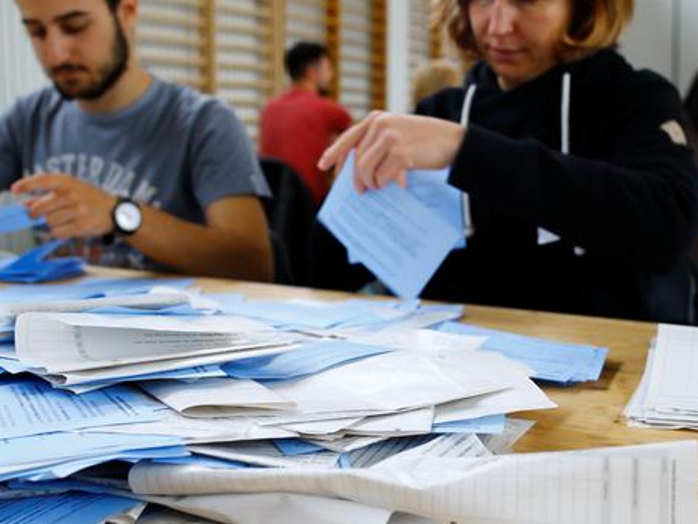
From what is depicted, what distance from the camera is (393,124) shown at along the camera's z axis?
3.85 ft

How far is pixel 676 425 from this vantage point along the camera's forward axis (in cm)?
77

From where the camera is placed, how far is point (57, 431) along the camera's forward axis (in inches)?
25.7

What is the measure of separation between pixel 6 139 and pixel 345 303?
125 cm

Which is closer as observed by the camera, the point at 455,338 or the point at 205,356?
the point at 205,356

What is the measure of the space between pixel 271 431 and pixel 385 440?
88 millimetres

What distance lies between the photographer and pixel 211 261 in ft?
5.89

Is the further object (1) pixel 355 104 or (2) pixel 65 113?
(1) pixel 355 104

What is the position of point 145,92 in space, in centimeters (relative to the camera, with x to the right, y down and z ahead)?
(-46, -38, 208)

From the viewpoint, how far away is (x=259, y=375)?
30.7 inches

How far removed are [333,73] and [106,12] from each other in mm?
4546

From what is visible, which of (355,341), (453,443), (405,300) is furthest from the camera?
(405,300)

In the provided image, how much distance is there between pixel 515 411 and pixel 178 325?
1.03 feet

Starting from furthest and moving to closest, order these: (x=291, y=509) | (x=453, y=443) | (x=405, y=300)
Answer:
(x=405, y=300)
(x=453, y=443)
(x=291, y=509)

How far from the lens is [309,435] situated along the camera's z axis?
0.66 metres

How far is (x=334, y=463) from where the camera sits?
0.63 m

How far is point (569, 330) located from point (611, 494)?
66cm

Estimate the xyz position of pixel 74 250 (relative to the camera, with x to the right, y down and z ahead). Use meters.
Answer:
(-0.57, -0.02, 1.93)

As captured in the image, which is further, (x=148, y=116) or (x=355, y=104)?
(x=355, y=104)

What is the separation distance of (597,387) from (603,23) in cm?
82

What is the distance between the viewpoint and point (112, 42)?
2.00 metres

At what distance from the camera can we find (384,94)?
282 inches

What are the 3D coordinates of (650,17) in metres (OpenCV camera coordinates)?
(2.63, -2.13, 7.82)
